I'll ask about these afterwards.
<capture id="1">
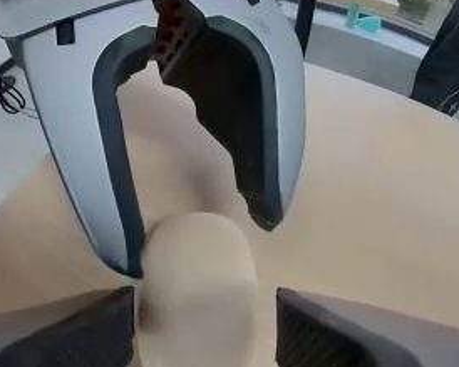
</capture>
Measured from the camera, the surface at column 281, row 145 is 12 centimeters away.
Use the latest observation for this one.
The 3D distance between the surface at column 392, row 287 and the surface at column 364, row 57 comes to 157 centimeters.
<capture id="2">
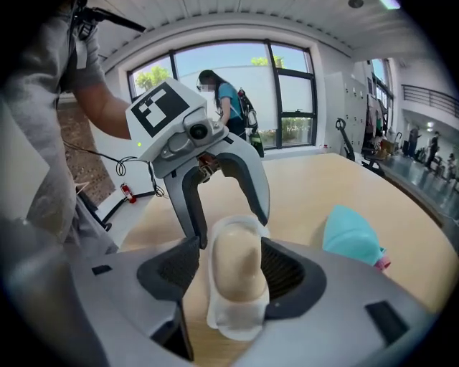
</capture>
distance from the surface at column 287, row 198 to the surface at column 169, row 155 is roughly 31 centimeters
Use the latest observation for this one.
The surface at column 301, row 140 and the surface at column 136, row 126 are 279 centimeters apart.
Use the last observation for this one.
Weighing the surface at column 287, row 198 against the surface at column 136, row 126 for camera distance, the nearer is the surface at column 136, row 126.
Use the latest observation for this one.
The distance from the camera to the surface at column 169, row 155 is 12 centimeters.
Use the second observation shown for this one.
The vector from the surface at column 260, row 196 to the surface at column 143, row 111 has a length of 18 centimeters.
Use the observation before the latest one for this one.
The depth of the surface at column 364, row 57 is 131 centimeters.
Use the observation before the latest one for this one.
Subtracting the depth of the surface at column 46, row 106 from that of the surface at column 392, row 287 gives 7 centimeters.
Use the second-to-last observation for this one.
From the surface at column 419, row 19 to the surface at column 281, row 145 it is 191 centimeters.
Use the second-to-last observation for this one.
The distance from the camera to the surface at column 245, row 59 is 11 centimeters.
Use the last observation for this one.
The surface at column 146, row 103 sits 10 centimeters from the camera.
